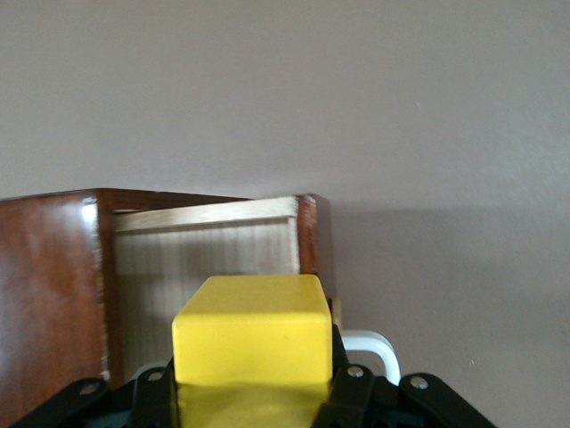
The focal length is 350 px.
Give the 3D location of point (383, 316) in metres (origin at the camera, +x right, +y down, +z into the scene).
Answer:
(0.091, 0.096, 0.325)

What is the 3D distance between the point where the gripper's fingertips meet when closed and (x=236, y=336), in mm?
56

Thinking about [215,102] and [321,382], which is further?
[215,102]

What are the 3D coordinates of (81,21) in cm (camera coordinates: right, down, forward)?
(-24.1, -22.7, 40.1)

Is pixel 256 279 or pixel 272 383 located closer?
pixel 272 383

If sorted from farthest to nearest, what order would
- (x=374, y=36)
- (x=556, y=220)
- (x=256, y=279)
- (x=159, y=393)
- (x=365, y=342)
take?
(x=374, y=36) → (x=556, y=220) → (x=365, y=342) → (x=256, y=279) → (x=159, y=393)

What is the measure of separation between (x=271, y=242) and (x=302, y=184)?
0.162m

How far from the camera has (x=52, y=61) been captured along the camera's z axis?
0.412 meters

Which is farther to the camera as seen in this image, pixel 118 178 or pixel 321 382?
pixel 118 178

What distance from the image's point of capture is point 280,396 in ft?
0.369

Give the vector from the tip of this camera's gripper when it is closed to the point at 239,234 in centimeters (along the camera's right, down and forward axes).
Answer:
(-1.6, -4.9, 2.7)

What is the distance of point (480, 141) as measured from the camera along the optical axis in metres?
0.302

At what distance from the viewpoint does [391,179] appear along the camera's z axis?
0.320m

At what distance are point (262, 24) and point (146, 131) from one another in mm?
169

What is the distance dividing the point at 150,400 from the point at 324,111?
0.291m

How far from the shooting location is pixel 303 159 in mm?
339

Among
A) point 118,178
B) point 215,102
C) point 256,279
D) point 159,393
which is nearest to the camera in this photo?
point 159,393

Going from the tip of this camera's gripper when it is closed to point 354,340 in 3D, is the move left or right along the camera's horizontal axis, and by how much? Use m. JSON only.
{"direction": "right", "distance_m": 0.047}

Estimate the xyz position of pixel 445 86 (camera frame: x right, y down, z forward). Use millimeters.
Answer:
(142, -115, 307)

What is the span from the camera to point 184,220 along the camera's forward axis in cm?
18.7

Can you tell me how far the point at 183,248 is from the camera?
0.197 metres

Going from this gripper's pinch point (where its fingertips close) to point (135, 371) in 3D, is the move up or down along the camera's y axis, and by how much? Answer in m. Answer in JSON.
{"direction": "down", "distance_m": 0.027}

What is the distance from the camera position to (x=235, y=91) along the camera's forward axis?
355 mm

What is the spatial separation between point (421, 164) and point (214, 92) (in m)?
0.221

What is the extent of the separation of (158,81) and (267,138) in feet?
0.475

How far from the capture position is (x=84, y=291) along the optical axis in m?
0.164

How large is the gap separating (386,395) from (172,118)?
0.348m
